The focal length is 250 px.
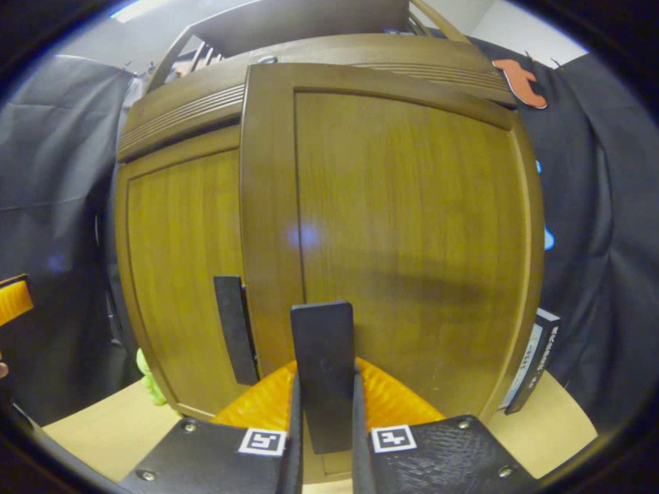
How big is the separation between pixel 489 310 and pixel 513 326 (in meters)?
0.043

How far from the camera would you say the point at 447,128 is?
5.93 inches

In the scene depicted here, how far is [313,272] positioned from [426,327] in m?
0.092

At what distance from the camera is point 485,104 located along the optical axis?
14.8cm

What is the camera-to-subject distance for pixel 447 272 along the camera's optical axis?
0.157 meters

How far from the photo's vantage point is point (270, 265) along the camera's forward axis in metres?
0.144

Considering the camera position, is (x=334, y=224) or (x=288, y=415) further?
(x=334, y=224)

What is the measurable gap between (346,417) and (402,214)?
14.7cm

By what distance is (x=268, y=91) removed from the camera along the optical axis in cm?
13.7

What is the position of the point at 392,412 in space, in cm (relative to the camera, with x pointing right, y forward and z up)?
(2.8, 8.4, -8.2)

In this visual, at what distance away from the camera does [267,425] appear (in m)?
0.075

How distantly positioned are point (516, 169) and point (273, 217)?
0.199 metres

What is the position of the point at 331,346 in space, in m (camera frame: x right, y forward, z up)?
(0.001, 0.122, -0.060)

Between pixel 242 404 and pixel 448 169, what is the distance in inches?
7.92

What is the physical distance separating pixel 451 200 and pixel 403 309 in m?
0.091

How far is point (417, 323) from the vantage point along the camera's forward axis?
0.157 m

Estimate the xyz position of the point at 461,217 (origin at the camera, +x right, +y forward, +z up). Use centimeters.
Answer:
(9.2, 15.6, 2.4)

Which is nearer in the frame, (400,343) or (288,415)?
(288,415)

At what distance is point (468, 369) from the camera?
163mm

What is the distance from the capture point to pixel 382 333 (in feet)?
0.506
